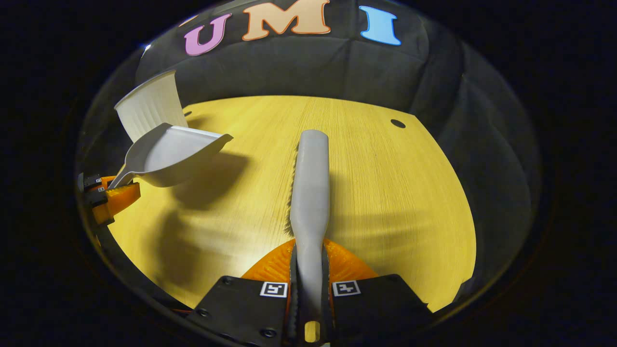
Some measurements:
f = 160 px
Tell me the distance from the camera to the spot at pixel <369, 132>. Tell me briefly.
It's about 345mm away.

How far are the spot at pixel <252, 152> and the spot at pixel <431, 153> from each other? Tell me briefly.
Close to 440mm.

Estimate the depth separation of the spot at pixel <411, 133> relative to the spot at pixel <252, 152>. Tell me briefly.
It's 86mm farther away.

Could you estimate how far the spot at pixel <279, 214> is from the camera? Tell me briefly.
207mm.

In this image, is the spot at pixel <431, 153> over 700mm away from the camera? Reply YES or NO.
NO.

